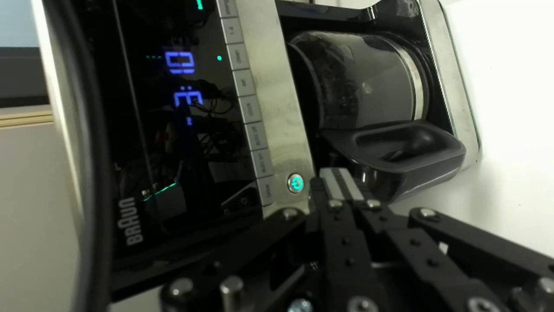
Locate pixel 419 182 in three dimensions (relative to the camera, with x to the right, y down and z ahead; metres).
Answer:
(0.104, 0.019, 0.235)

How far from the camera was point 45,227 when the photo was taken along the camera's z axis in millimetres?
427

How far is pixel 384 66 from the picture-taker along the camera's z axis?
0.29 meters

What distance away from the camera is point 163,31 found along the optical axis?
0.17 m

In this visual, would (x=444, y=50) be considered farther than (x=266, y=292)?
Yes

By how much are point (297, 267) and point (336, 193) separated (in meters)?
0.04

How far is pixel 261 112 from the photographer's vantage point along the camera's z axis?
0.628ft

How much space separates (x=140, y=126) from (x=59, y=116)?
1.26 inches

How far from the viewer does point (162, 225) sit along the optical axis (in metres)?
0.15

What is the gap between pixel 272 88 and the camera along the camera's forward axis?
199 millimetres

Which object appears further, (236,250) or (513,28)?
(513,28)

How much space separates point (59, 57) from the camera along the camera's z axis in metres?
0.14

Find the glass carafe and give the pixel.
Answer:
(368, 82)

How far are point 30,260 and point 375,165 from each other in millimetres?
455

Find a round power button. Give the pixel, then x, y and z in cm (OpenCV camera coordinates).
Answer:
[296,183], at (1.1, 1.7, 19.6)

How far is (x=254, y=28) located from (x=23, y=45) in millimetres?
424

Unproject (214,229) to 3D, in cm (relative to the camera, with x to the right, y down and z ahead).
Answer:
(-3.3, 3.8, 16.8)

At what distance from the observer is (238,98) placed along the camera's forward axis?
184 millimetres

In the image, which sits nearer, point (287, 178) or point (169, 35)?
point (169, 35)
